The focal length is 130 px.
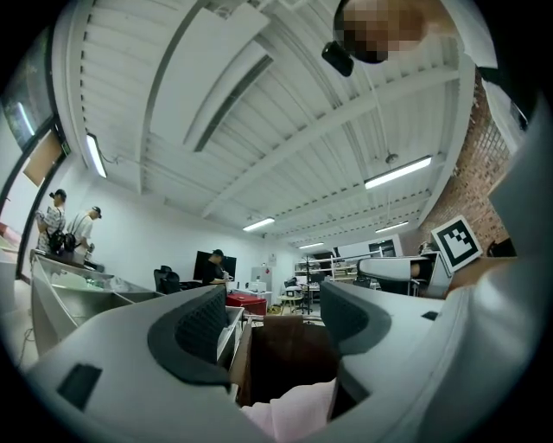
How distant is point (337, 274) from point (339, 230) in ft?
5.600

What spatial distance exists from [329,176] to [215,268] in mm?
2767

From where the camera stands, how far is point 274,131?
5.163ft

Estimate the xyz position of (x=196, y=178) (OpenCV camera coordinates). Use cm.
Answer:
(-159.5, -83.3, 240.8)

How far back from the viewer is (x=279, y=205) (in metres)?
3.407

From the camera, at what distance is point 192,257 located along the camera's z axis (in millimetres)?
3209

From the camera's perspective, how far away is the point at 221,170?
88.67 inches

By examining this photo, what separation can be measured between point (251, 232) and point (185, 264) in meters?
2.571

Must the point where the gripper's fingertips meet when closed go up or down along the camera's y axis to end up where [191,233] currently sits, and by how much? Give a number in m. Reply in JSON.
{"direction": "down", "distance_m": 0.354}

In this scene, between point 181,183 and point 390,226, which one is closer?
point 181,183

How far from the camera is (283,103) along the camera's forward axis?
1224 mm

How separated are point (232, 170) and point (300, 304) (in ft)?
15.833

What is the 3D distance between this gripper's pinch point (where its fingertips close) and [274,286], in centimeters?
534.9

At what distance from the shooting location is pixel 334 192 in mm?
2807

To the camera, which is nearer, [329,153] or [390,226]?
[329,153]

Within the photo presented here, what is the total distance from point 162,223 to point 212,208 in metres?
1.441

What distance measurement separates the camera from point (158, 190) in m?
2.678

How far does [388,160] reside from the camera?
1387mm

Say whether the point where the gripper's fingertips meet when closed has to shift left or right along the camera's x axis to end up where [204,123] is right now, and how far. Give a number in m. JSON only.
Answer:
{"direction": "left", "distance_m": 0.758}

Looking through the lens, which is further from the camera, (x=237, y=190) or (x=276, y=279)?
(x=276, y=279)

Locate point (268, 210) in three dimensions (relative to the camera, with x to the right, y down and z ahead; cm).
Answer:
(-15.9, -23.5, 366.8)

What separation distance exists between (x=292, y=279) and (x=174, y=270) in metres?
3.585

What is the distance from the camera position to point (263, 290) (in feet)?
11.682

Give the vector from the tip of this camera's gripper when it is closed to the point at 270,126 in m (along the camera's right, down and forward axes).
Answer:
(-0.047, -1.272, 1.406)

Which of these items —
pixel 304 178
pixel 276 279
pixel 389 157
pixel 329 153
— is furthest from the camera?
pixel 276 279

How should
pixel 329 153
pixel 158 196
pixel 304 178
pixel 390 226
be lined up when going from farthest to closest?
1. pixel 390 226
2. pixel 158 196
3. pixel 304 178
4. pixel 329 153

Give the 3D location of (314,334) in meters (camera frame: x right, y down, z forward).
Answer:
(0.151, 0.424, 0.375)
